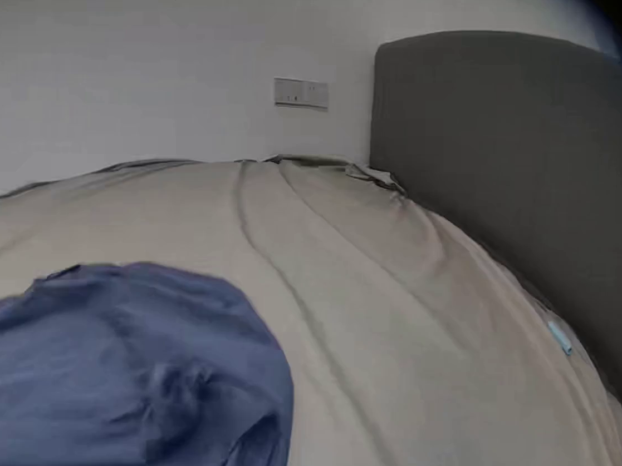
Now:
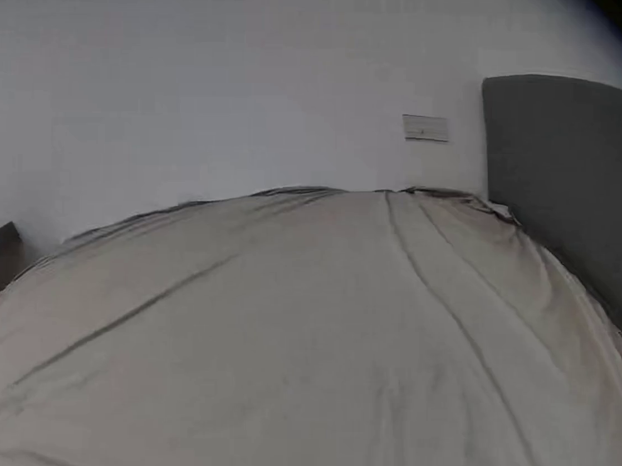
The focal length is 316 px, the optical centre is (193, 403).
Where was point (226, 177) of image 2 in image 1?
[70, 154]
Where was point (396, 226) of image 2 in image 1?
[242, 188]
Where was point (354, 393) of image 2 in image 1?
[75, 413]
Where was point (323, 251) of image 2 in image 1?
[132, 218]
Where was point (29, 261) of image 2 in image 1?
out of view
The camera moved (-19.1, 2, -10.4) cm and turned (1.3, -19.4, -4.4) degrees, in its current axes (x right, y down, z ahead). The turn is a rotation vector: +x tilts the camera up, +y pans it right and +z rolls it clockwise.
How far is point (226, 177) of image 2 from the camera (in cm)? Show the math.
Same point in image 1: (70, 154)
Lens distortion: too large to triangulate
Depth by eye ~ 103.6 cm
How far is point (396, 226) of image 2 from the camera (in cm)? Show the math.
Same point in image 1: (242, 188)
Lens distortion: too large to triangulate
Depth by eye ~ 60.7 cm
